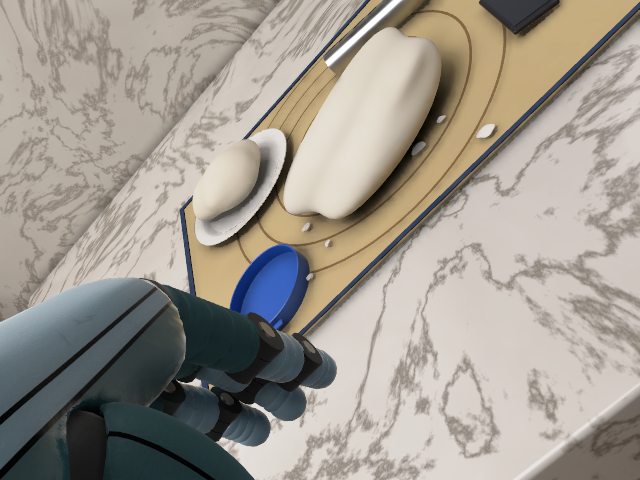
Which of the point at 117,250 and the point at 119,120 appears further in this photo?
the point at 119,120

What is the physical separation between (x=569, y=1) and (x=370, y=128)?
33.1 cm

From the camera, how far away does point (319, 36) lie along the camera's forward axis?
146.8cm

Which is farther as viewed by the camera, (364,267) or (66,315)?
(364,267)

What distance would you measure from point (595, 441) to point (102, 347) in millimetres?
571

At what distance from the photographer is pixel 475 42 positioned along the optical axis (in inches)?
37.73

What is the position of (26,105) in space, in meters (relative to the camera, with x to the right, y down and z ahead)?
(-0.902, -0.414, 1.822)

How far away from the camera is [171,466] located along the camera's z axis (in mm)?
75

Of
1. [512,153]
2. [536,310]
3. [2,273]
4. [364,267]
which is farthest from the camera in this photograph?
[2,273]

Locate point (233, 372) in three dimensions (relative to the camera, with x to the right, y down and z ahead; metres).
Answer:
(-0.021, 0.033, 0.146)

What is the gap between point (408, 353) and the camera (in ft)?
2.421

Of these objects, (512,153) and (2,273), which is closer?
(512,153)

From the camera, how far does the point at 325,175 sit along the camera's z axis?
937mm

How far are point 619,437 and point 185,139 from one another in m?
1.516

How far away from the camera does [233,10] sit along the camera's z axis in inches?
71.95

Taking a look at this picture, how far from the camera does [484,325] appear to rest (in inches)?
26.69

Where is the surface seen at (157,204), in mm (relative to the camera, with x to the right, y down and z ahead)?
(-464, -101, 1692)

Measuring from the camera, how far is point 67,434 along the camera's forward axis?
74mm

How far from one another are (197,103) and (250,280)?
102.6cm

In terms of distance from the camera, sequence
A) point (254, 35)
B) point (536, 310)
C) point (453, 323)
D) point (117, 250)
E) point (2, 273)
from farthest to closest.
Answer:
point (2, 273) > point (254, 35) > point (117, 250) > point (453, 323) > point (536, 310)

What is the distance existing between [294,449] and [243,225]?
50.3cm

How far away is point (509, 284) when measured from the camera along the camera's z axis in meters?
0.682

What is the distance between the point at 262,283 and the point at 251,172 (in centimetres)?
27.7
